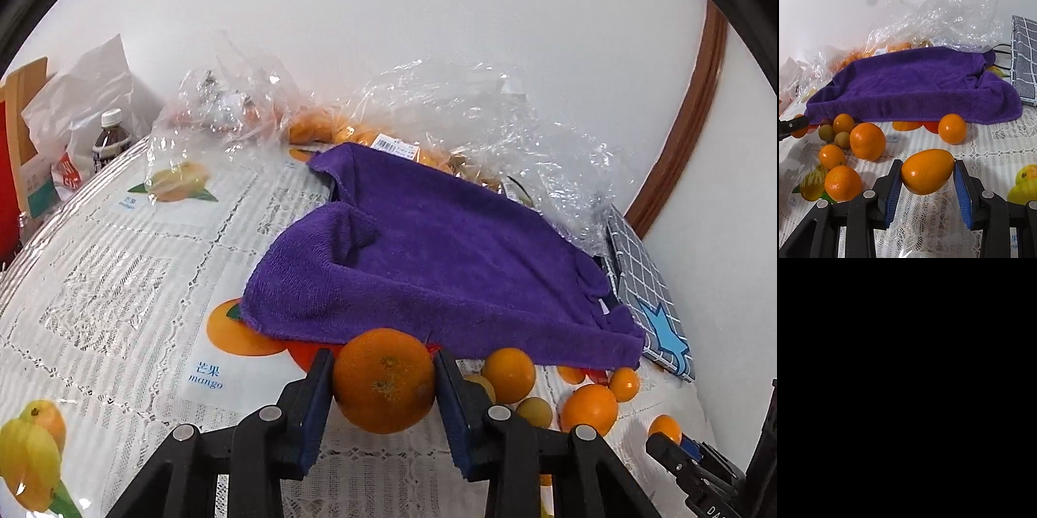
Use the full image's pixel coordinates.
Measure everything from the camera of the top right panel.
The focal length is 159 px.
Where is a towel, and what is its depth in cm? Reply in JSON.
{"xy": [915, 82], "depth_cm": 28.6}
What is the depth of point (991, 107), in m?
0.179
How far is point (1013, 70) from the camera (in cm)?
24.6
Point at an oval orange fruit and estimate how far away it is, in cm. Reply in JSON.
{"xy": [928, 171], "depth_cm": 10.0}
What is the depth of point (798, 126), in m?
0.179
